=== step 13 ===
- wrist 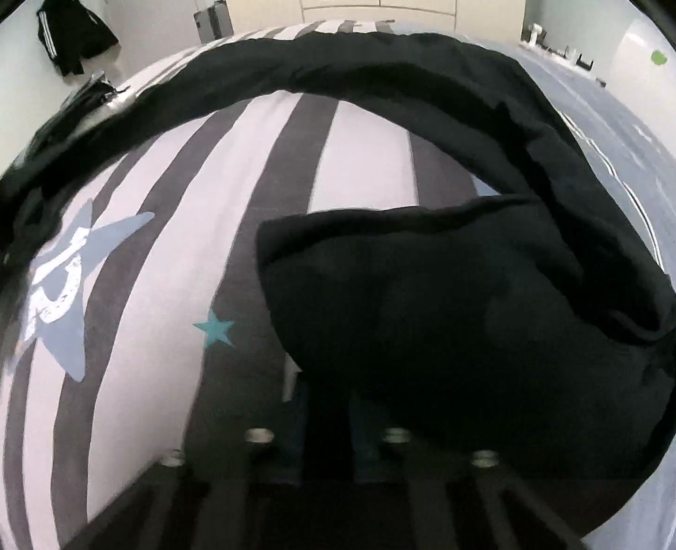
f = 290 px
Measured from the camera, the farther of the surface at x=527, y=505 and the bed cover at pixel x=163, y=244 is the bed cover at pixel x=163, y=244.
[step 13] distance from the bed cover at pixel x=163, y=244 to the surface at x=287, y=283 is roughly 96 millimetres
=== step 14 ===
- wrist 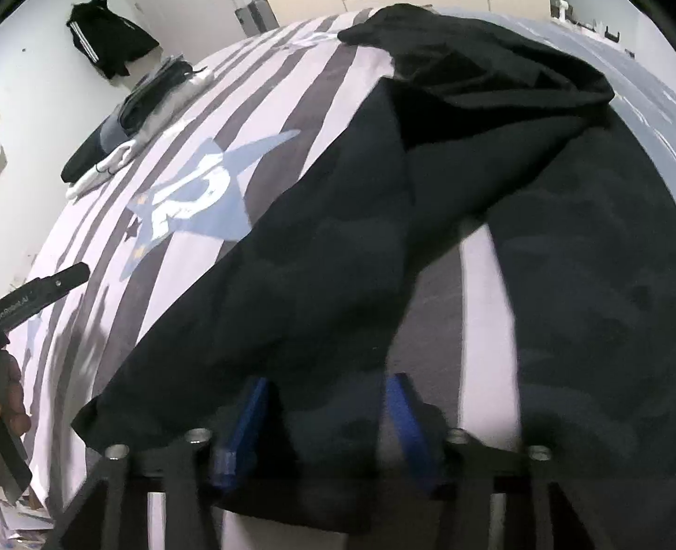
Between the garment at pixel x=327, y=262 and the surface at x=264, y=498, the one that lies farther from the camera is the garment at pixel x=327, y=262.
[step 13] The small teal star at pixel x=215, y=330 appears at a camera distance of 127 millimetres.
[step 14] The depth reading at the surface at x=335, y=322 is 121 millimetres.
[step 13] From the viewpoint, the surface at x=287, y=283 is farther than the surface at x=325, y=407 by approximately 28 millimetres.
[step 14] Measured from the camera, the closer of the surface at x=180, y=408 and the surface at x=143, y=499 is the surface at x=143, y=499.
